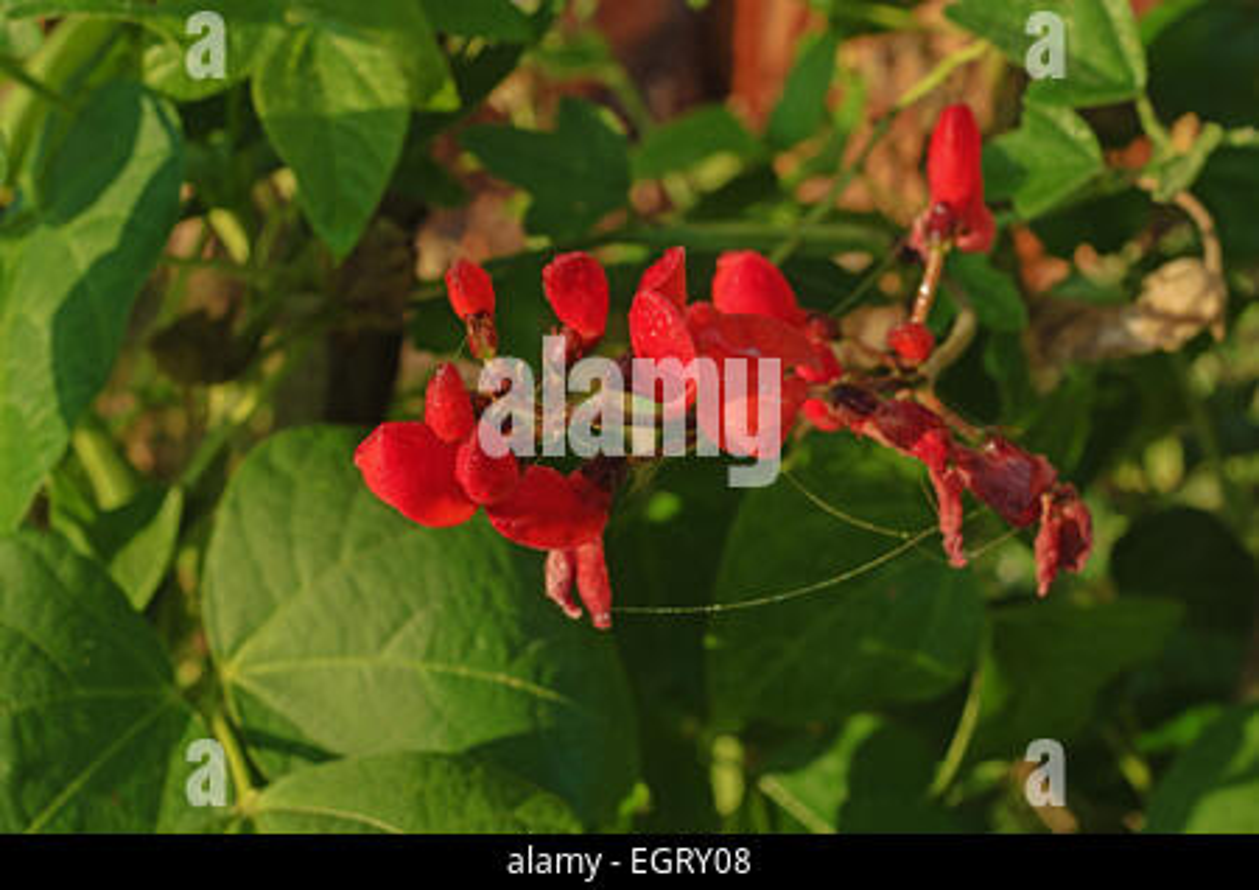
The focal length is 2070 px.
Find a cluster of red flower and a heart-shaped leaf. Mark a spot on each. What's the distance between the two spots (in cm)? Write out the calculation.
Cluster of red flower: pixel (720, 331), depth: about 26.2 cm
Heart-shaped leaf: pixel (401, 631), depth: about 34.6 cm
Offset in the image plane: about 6.7 cm
Depth offset = 34.6 - 26.2 = 8.4 cm
Distance = sqrt(offset in the image plane^2 + depth offset^2) = sqrt(6.7^2 + 8.4^2) = 10.7 cm
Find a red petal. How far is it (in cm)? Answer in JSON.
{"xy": [751, 340], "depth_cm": 26.5}
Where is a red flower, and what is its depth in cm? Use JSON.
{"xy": [955, 186], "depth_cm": 30.3}
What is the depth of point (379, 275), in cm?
37.7
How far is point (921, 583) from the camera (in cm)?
36.9
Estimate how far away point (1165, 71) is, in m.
0.425
